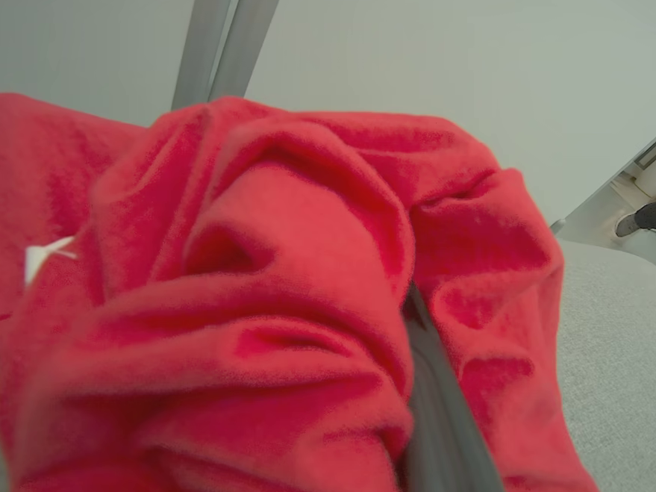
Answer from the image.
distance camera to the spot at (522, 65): 55.1 cm
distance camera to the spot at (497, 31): 49.6 cm
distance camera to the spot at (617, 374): 29.3 cm
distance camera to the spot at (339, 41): 45.4 cm
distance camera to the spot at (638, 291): 48.9 cm
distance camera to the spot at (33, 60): 38.7 cm
